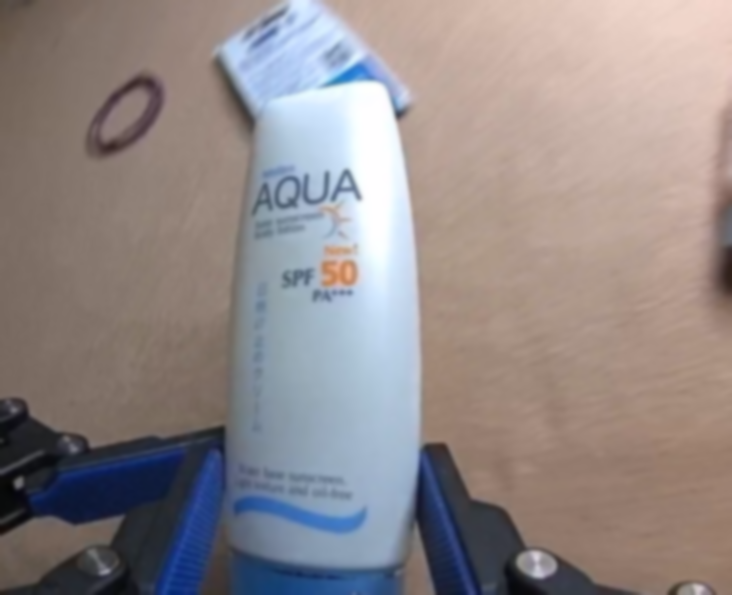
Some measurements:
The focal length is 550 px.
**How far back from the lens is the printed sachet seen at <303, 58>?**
Approx. 0.237m.

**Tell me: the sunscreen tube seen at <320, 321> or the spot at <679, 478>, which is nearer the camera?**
The sunscreen tube seen at <320, 321>.

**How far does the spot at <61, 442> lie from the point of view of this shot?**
Approx. 0.120m.

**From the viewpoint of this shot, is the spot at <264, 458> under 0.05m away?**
No.

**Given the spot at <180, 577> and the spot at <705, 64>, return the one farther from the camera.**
The spot at <705, 64>.

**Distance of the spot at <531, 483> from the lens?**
Approx. 0.154m.

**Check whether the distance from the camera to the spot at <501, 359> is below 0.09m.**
No.

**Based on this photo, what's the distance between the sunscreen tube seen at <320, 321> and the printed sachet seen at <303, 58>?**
Approx. 0.168m.

